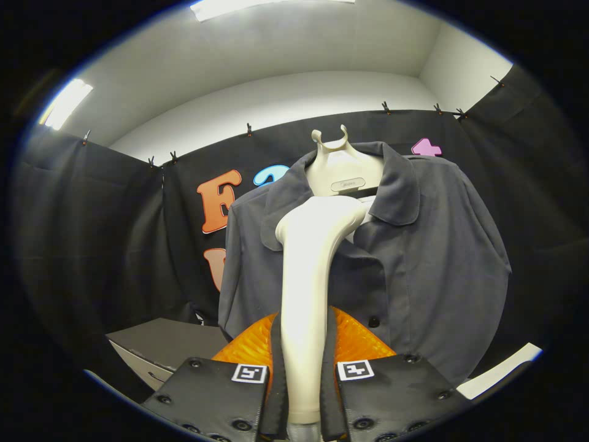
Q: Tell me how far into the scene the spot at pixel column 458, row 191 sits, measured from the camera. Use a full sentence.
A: Seen from the camera, the spot at pixel column 458, row 191 lies at a depth of 208 mm.
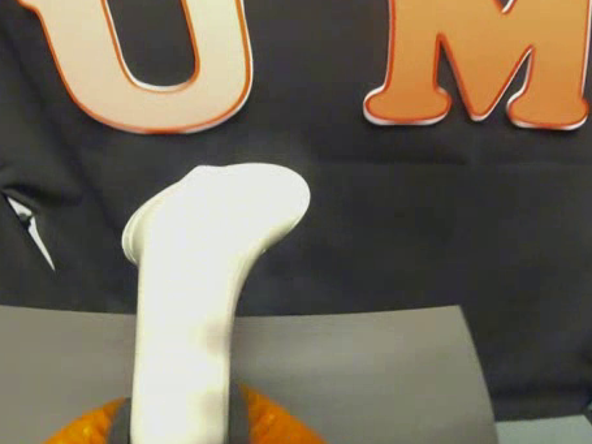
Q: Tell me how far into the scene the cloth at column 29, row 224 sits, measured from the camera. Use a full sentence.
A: Seen from the camera, the cloth at column 29, row 224 lies at a depth of 650 mm.
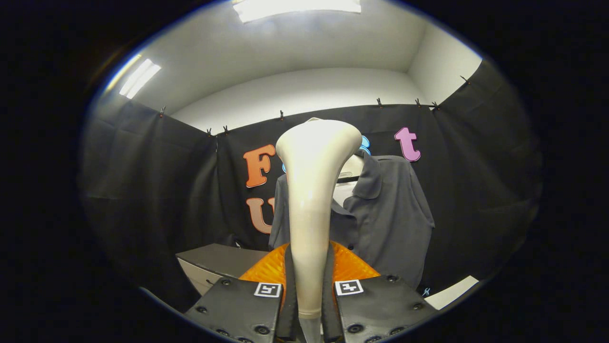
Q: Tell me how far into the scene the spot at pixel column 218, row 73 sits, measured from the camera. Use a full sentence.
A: Seen from the camera, the spot at pixel column 218, row 73 lies at a depth of 1391 mm.
